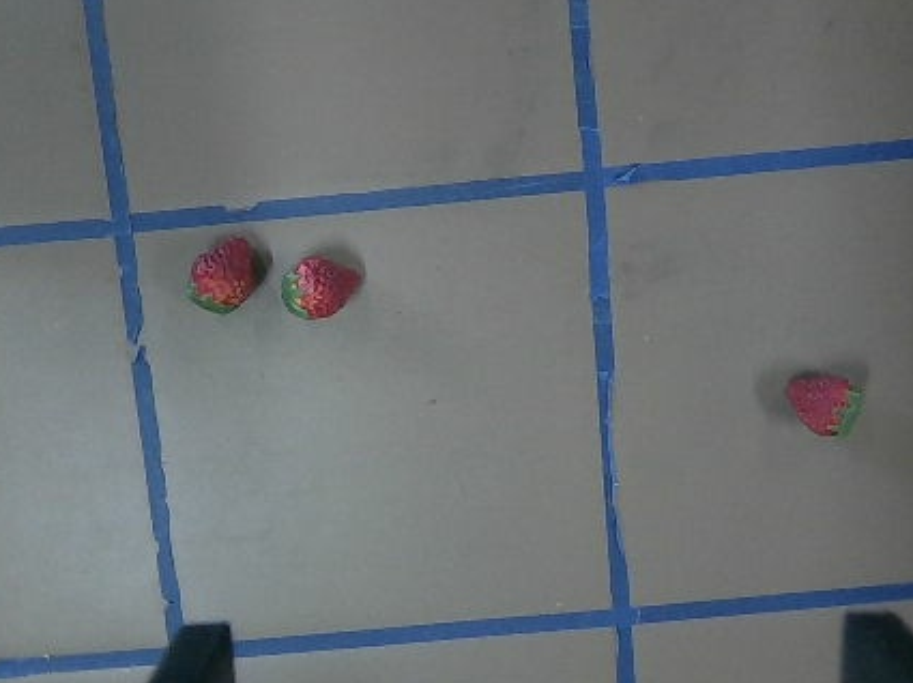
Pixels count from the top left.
camera-to-strawberry at [828, 402] distance: 499 millimeters
the strawberry at [828, 402] L/R of the jaws: right
